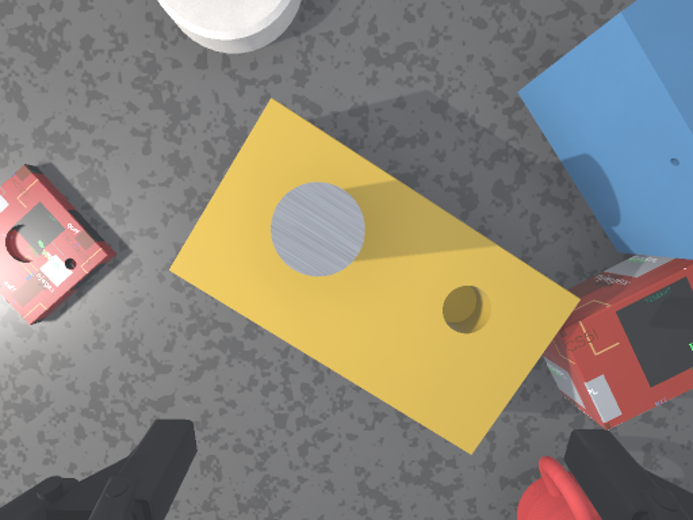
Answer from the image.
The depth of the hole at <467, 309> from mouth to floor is 2 centimetres.
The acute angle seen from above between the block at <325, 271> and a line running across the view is 32 deg.
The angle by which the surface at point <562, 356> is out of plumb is 0 deg.
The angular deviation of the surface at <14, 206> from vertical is 90 deg.
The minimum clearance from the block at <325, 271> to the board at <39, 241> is 6 centimetres.
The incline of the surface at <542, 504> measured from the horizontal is 86 deg.
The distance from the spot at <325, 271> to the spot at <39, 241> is 21 centimetres.
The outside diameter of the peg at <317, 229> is 4 centimetres.
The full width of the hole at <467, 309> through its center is 3 centimetres.
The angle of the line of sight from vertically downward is 5 deg.
